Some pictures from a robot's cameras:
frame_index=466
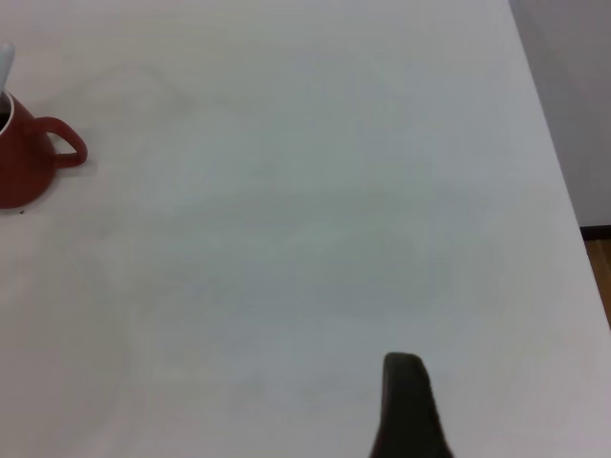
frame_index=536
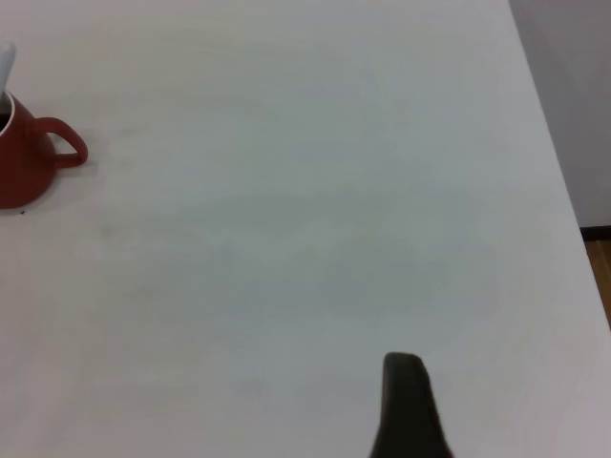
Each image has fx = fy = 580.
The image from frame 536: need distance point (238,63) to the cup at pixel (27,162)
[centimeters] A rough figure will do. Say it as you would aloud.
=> Twenty-four centimetres
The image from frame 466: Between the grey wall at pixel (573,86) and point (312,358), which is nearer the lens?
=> Point (312,358)
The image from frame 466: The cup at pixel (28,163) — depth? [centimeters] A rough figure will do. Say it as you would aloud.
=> Forty-five centimetres
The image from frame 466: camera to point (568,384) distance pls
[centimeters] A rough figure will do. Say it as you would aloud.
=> Forty centimetres
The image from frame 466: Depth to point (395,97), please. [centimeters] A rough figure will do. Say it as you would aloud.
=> Fifty-two centimetres
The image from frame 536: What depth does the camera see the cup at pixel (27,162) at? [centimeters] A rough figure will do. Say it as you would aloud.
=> Fifty-one centimetres
